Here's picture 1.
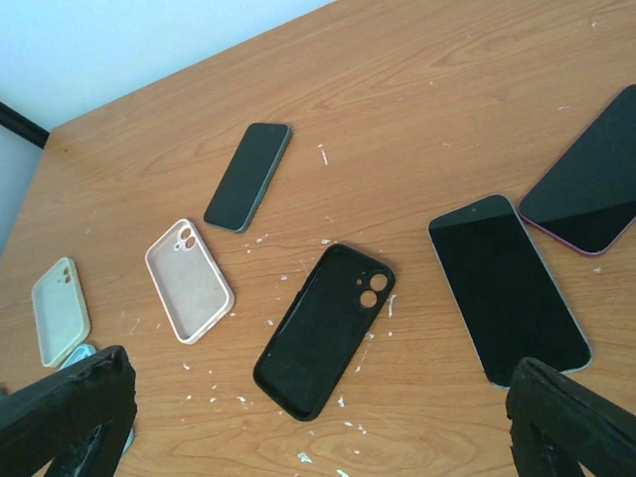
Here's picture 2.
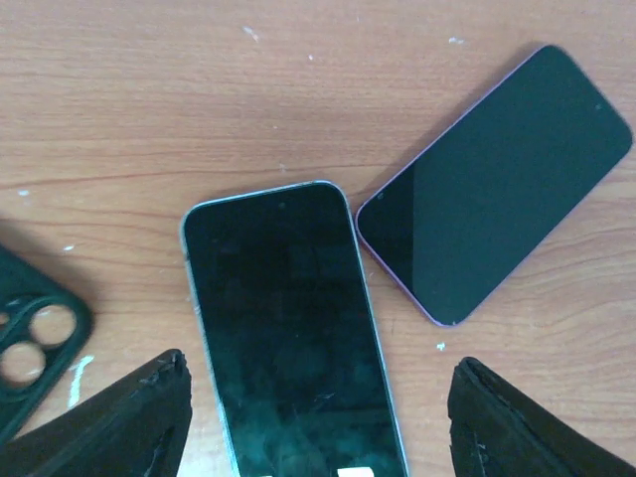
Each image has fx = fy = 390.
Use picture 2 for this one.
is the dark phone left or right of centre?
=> Right
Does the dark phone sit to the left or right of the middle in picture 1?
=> Right
